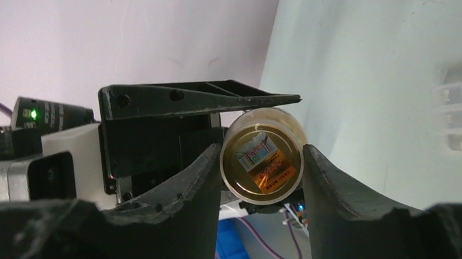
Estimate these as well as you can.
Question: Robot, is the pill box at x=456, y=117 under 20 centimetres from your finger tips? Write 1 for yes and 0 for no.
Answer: 0

